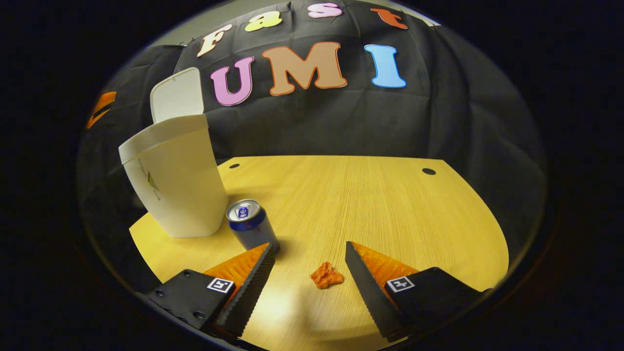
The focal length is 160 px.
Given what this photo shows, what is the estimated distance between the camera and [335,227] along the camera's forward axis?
28.7 cm

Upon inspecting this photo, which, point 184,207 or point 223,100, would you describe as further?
point 223,100

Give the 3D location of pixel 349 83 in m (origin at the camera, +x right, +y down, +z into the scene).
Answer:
(0.168, -0.484, 0.484)

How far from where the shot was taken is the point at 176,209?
222 millimetres

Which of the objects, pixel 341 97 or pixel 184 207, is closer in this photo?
pixel 184 207

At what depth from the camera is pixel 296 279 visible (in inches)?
7.85

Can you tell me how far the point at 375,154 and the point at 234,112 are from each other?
70.6 cm

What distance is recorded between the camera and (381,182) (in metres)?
0.405

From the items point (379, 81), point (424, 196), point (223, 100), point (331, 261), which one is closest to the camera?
point (331, 261)

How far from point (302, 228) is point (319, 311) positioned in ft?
0.583

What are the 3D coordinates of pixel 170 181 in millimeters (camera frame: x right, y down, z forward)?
(-222, -19, 190)

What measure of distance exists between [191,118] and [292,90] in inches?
19.29

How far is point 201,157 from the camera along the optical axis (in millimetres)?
269

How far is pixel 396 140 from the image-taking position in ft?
1.848

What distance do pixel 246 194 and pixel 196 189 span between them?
0.188m

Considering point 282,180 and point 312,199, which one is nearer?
point 312,199

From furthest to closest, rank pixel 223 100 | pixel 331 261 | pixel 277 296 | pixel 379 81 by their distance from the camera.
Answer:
1. pixel 223 100
2. pixel 379 81
3. pixel 331 261
4. pixel 277 296

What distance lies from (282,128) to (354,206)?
527 millimetres

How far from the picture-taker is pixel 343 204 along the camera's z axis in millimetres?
345

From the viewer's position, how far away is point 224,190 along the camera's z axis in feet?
1.277

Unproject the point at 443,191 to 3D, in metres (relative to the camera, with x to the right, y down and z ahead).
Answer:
(0.376, 0.000, 0.323)

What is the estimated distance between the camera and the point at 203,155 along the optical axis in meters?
0.279

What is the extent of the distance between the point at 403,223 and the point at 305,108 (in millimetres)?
592
